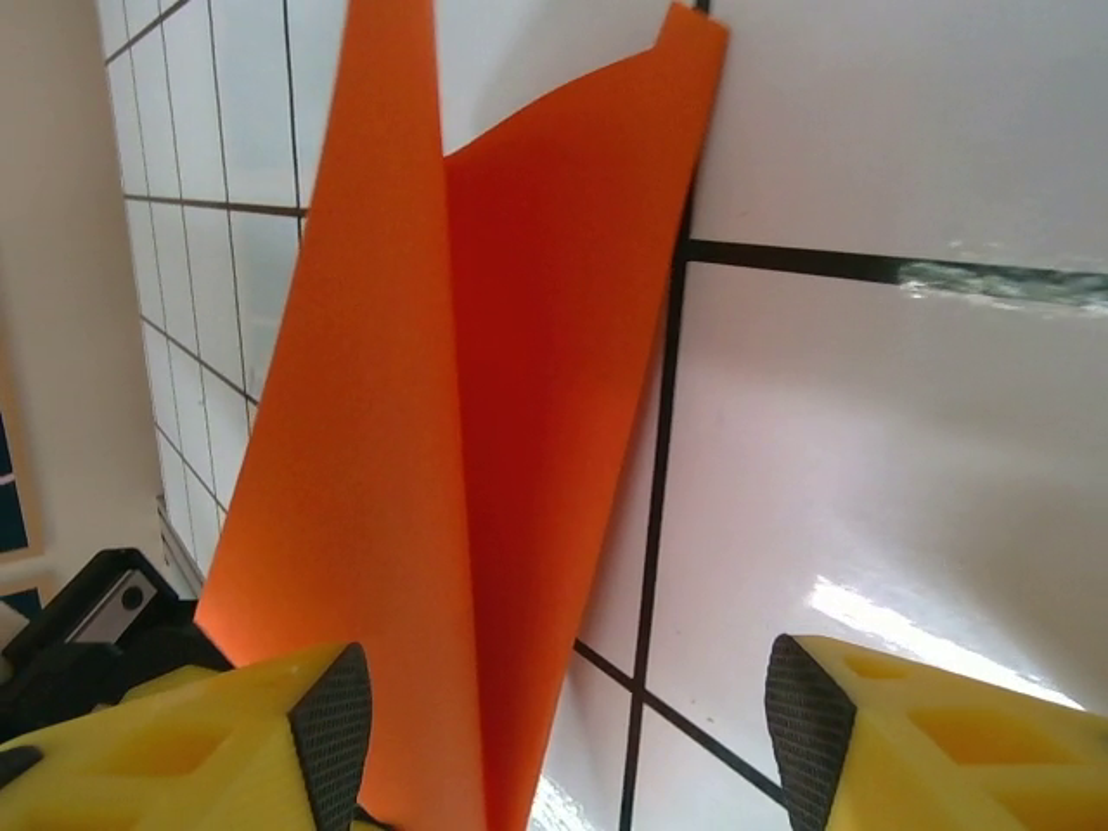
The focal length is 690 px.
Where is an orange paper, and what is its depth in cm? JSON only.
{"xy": [421, 509], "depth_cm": 12.2}
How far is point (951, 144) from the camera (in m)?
0.091
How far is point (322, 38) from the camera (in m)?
0.232
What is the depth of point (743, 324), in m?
0.121
